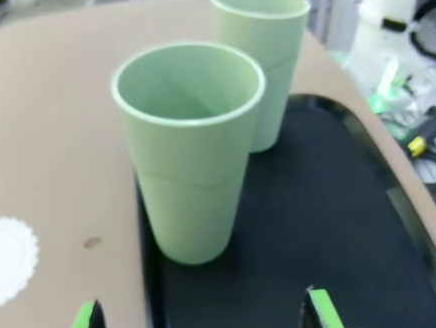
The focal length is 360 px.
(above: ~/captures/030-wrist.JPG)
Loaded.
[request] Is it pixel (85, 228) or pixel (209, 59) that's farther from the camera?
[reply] pixel (85, 228)
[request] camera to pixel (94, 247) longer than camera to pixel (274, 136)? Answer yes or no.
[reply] no
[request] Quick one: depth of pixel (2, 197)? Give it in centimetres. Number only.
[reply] 33.6
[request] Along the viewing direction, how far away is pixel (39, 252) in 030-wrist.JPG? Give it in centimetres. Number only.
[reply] 29.4
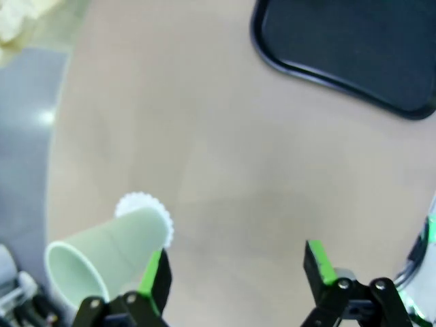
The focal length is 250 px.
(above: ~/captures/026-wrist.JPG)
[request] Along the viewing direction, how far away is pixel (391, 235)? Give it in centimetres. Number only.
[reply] 26.6
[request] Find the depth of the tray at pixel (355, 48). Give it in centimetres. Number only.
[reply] 24.3
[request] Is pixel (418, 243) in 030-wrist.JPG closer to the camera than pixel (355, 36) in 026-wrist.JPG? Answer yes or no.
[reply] no
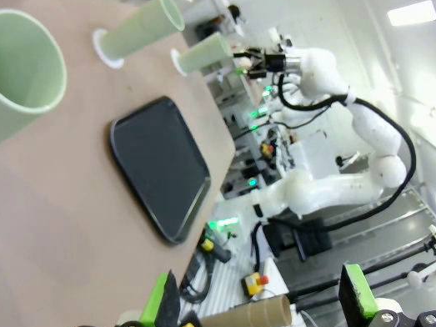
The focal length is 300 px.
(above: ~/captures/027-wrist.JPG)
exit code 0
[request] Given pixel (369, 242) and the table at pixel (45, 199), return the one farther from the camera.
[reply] pixel (369, 242)
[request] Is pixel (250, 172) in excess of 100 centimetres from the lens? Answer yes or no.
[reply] yes
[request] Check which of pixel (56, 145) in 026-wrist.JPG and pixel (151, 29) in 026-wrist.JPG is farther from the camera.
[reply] pixel (56, 145) in 026-wrist.JPG
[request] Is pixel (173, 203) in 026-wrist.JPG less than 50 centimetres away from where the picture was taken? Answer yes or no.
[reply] yes
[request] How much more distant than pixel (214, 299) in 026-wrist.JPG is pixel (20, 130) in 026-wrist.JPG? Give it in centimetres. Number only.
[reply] 99.4
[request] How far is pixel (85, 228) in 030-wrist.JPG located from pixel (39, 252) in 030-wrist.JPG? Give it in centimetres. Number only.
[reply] 4.9
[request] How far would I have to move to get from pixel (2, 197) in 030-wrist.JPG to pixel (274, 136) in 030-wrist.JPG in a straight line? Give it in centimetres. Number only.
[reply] 29.5
